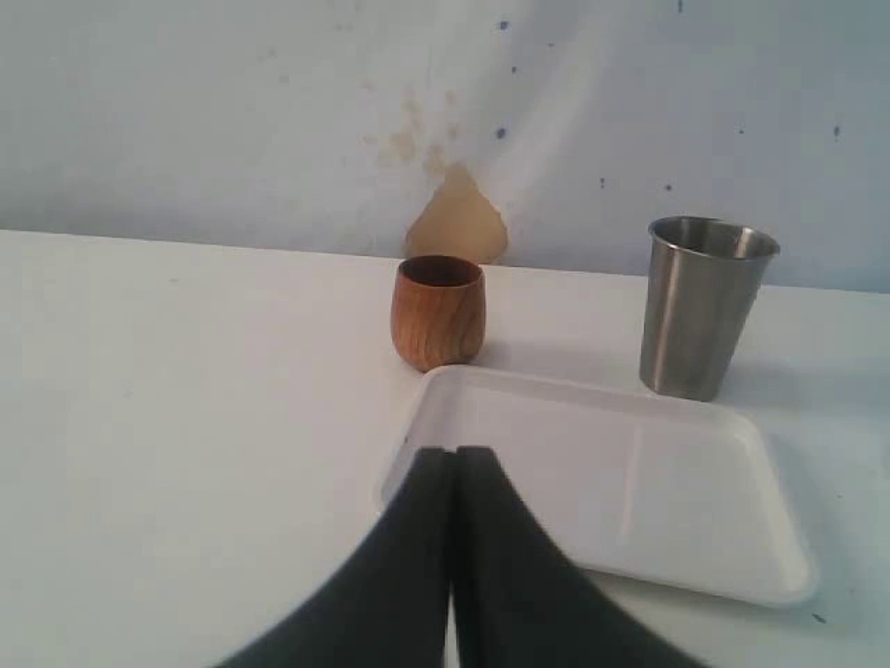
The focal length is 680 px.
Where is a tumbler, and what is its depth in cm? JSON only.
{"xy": [702, 306], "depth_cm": 45.2}
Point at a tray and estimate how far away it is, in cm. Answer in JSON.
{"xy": [612, 557], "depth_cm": 35.9}
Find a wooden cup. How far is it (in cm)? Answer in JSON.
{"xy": [440, 312], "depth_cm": 48.9}
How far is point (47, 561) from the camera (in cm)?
34.7
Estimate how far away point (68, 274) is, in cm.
66.2
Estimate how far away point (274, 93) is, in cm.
71.6
